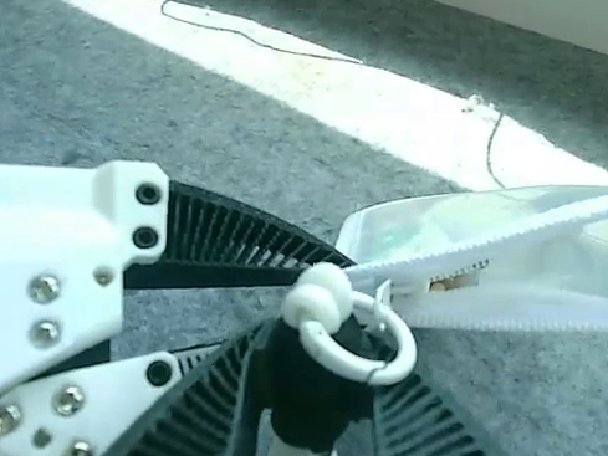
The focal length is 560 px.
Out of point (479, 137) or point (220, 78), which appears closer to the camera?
point (479, 137)

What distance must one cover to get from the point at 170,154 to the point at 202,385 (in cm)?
29.1

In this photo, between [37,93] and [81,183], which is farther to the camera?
[37,93]

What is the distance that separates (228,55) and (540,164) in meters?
0.25

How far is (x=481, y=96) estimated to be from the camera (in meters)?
0.41

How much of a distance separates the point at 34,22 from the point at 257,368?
46.6 cm

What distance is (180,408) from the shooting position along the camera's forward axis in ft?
0.32

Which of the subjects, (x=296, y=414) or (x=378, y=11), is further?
(x=378, y=11)

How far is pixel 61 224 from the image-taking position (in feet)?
0.43

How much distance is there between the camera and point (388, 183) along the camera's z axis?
13.97 inches

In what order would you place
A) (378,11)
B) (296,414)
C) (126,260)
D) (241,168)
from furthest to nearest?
(378,11) → (241,168) → (126,260) → (296,414)

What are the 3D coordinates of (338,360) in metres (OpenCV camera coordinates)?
(0.006, 0.024, 0.102)

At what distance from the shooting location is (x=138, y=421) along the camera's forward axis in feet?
0.30

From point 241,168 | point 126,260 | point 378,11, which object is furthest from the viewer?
point 378,11

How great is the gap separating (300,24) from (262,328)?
40.2 cm

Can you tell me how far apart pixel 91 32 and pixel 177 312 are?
284 mm

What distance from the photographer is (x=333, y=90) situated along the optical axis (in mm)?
418

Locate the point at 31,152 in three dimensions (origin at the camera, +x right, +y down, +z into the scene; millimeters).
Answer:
(-176, -49, 380)

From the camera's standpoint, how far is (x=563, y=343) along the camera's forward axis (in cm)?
27.9

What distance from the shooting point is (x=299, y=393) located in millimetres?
113

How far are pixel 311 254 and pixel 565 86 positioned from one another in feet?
1.09

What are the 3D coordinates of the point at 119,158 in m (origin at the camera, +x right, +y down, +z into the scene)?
(-0.119, -0.045, 0.375)

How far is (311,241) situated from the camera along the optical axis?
17.0cm
